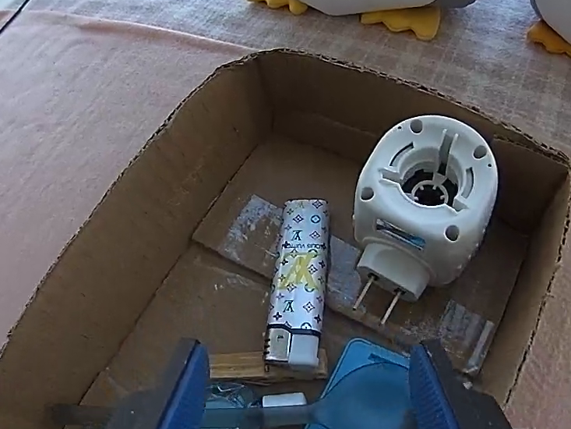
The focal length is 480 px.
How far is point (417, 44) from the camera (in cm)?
29.9
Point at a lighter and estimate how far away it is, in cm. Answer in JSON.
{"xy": [300, 278], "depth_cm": 20.4}
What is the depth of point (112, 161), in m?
0.285
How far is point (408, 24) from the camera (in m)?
0.301
